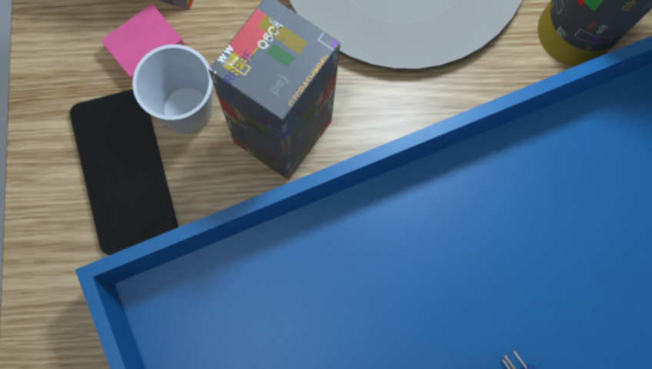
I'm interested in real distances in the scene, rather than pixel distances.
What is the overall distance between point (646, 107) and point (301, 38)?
0.392 meters

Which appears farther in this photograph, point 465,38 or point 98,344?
point 465,38

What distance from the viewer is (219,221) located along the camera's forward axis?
2.048 ft

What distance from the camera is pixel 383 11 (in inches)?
29.37

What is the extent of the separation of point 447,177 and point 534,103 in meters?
0.107

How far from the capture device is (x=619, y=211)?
27.93 inches

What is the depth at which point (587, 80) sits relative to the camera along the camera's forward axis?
685 mm

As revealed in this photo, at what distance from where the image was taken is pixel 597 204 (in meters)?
0.710

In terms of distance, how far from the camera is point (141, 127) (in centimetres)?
70.9

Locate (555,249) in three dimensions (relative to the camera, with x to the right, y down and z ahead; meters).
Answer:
(0.218, 0.062, 0.700)

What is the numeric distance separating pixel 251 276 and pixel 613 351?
0.343 metres

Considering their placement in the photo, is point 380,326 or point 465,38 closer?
point 380,326

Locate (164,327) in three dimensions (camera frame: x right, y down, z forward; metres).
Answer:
(-0.148, 0.131, 0.675)

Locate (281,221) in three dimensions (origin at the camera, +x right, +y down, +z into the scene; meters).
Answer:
(-0.043, 0.035, 0.698)

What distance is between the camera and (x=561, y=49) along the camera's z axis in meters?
0.722

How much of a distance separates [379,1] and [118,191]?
32.0 centimetres

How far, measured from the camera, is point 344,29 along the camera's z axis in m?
0.730

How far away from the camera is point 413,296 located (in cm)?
68.7

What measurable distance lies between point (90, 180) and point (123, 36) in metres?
0.142

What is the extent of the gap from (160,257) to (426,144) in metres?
0.257
